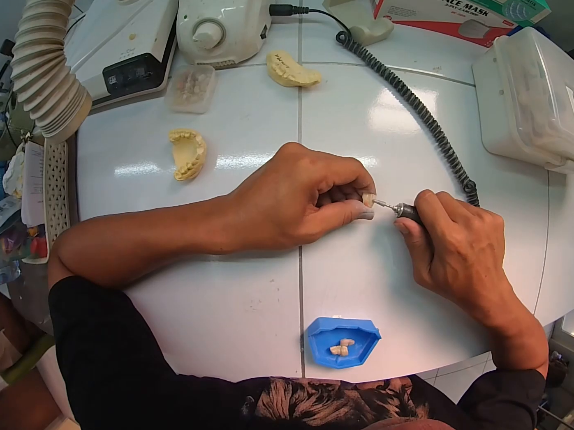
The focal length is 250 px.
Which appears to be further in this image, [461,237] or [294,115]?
[294,115]

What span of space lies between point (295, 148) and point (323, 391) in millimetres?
265

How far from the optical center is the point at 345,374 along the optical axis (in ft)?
0.904

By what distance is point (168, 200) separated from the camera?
26.9 cm

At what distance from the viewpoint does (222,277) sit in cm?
26.7

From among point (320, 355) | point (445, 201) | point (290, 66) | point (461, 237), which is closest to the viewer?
point (461, 237)

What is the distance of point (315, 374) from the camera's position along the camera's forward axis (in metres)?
0.279

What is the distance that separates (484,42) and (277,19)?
0.302 m

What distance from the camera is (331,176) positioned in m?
0.189

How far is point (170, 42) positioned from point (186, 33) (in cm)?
4.2

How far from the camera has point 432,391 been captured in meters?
0.258

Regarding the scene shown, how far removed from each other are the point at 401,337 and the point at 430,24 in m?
0.416

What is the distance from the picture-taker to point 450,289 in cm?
19.6

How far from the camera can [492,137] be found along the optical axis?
221mm

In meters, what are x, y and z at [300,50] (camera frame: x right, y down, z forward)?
(0.011, -0.194, 0.254)

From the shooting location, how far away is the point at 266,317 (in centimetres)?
27.1

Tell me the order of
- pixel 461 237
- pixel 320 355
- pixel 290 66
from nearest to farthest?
pixel 461 237, pixel 290 66, pixel 320 355

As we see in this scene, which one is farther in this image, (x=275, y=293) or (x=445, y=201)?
(x=275, y=293)

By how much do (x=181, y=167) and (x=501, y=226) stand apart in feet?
1.088

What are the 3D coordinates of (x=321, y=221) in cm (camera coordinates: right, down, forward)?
(2.9, 0.6, 21.2)

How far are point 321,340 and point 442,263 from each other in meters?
0.161

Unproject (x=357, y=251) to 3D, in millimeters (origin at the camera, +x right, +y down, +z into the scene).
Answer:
(75, 40, 260)

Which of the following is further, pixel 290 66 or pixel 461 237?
pixel 290 66
